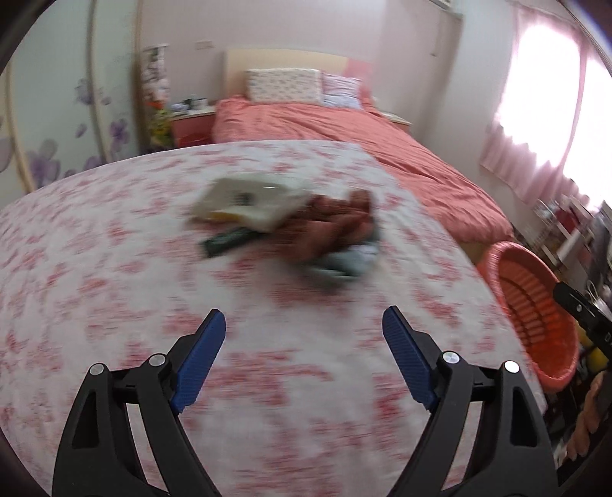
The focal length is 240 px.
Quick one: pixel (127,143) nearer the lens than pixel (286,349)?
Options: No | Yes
No
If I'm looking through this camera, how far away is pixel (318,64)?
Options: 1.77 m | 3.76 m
1.77 m
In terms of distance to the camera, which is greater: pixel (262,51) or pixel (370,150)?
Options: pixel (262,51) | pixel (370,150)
pixel (262,51)
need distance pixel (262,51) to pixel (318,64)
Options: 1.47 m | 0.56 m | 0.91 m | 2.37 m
0.56 m
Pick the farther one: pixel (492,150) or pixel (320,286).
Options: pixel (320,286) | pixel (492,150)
pixel (492,150)
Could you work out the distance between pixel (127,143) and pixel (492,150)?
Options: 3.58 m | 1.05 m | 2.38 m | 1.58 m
3.58 m
